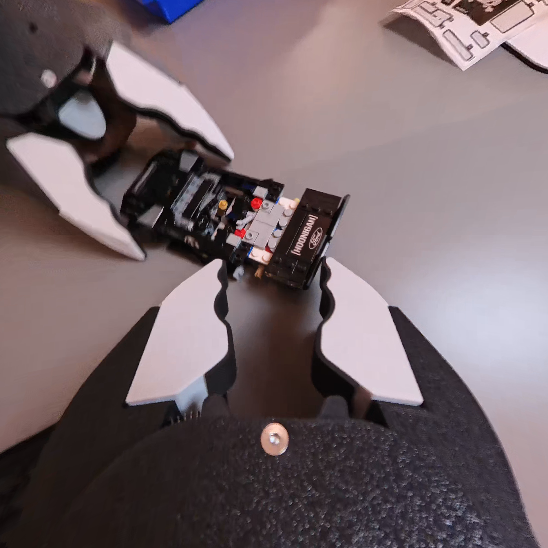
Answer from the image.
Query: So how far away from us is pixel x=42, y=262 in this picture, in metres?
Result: It's roughly 0.205 metres from the lens.
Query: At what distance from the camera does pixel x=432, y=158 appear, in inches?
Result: Close to 6.9 inches.
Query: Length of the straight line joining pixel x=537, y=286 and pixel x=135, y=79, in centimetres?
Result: roughly 27.7 centimetres
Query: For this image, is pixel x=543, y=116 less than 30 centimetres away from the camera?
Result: Yes
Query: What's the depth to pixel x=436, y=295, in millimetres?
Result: About 144 millimetres from the camera.
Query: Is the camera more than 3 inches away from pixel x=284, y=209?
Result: Yes
